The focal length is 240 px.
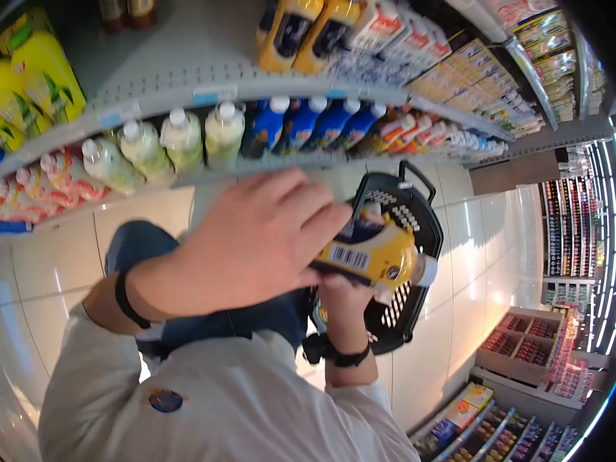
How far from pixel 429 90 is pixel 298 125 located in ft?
1.241

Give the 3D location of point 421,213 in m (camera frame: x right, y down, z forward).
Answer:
(0.372, -0.057, 0.709)

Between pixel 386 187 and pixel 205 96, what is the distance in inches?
20.52

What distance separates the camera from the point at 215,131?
42.2 centimetres

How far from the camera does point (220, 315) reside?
1.525ft

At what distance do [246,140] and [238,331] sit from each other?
0.475m

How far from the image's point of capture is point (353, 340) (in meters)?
0.300

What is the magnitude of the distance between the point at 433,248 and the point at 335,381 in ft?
1.802

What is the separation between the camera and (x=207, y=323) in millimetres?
442

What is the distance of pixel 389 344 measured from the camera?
0.640m

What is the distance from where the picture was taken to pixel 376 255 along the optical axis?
191 millimetres

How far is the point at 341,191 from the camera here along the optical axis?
1059mm

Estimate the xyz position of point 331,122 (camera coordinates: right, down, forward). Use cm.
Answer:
(6.7, -28.8, 58.2)

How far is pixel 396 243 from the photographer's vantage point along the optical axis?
0.196m

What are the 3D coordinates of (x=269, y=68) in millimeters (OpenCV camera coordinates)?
(-62, -297, 355)

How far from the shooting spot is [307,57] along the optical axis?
35.5 cm

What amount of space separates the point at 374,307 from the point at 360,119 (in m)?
0.596
